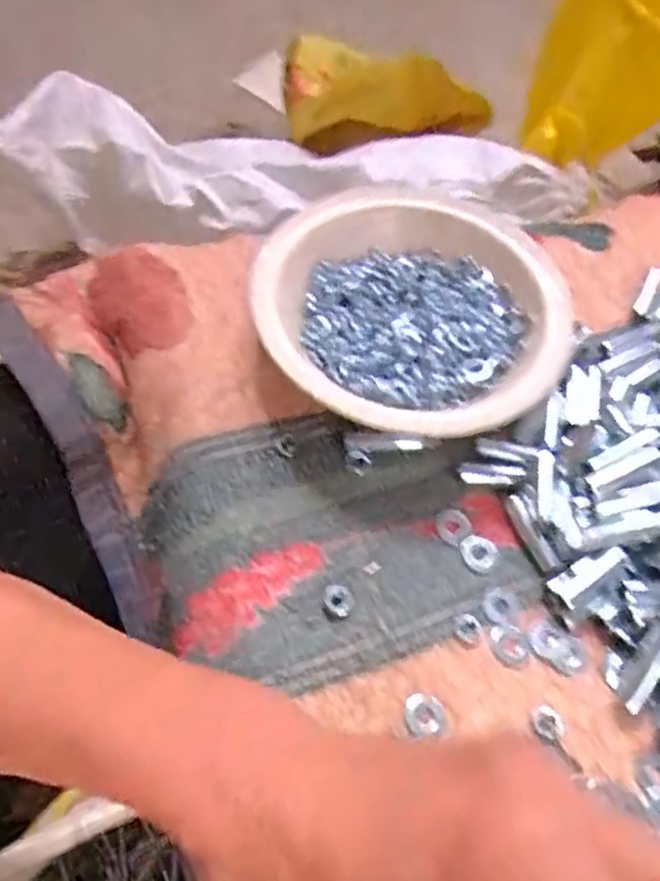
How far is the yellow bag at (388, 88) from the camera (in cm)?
109.4
